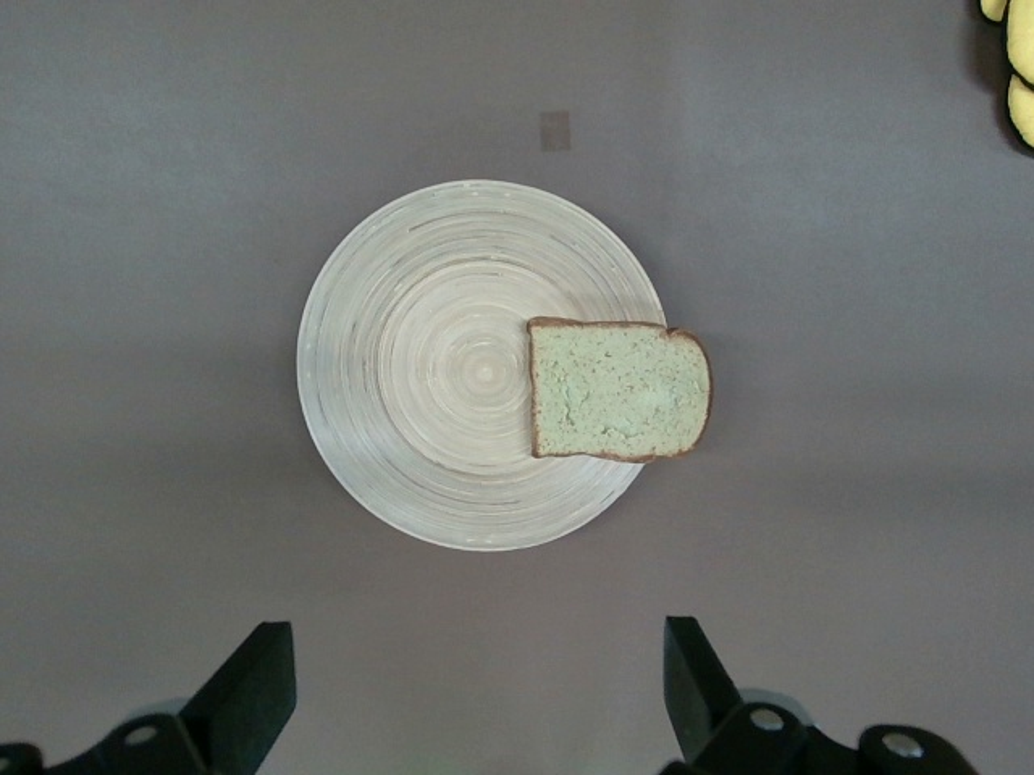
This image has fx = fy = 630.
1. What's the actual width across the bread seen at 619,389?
0.139 m
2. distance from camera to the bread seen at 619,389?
0.489 m
